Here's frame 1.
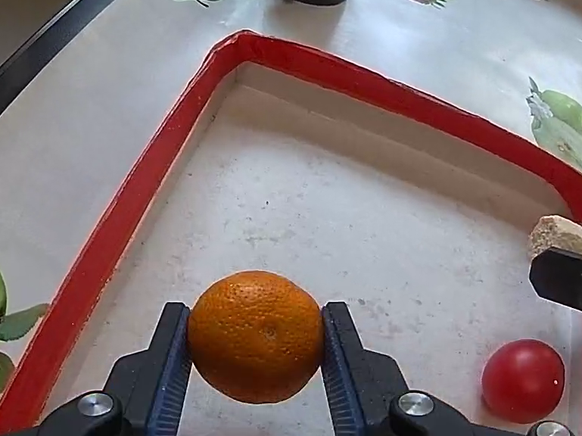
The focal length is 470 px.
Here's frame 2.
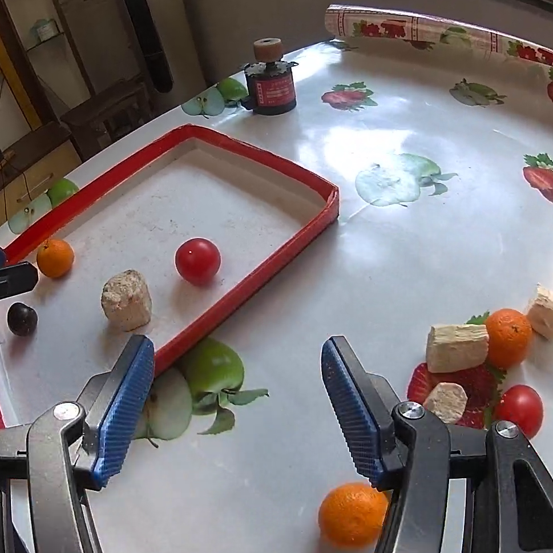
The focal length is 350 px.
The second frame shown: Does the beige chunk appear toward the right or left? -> Left.
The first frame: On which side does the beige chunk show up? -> Right.
